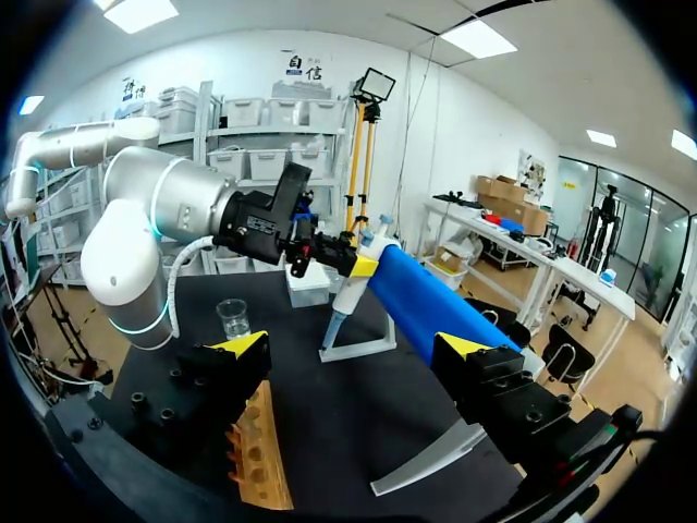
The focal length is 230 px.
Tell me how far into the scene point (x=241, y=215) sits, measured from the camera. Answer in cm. It's about 22.2 cm away.
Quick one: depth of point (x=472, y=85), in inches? The depth is 89.5 in.
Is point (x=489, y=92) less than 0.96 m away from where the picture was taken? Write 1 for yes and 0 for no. 0
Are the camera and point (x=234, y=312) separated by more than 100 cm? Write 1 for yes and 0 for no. 0
